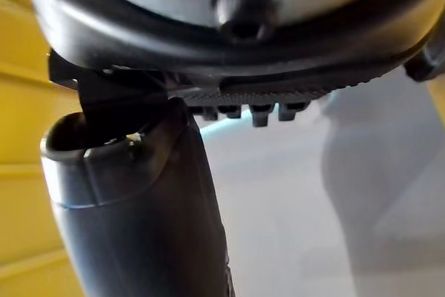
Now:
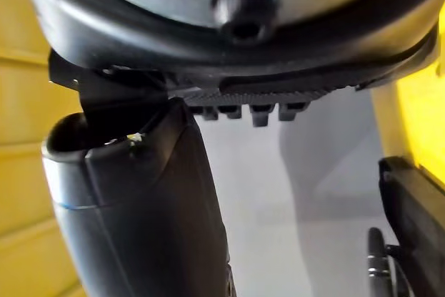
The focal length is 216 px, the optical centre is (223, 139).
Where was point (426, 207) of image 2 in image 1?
out of view
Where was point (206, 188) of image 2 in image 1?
on the gripper
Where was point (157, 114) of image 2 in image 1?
on the gripper
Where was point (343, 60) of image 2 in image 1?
on the gripper
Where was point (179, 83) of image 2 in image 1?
on the gripper
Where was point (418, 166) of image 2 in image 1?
out of view
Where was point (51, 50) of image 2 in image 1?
on the gripper
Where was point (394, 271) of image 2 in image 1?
out of view
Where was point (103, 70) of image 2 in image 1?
on the gripper
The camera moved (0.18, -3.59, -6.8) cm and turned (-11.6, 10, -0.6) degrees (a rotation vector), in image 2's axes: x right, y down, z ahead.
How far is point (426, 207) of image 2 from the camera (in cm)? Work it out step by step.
In image 1: out of view, so can't triangulate
Estimated depth ~ 8.3 cm
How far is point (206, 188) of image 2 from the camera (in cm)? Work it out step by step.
In image 1: it moves with the camera, so can't triangulate
Estimated depth ~ 8.1 cm
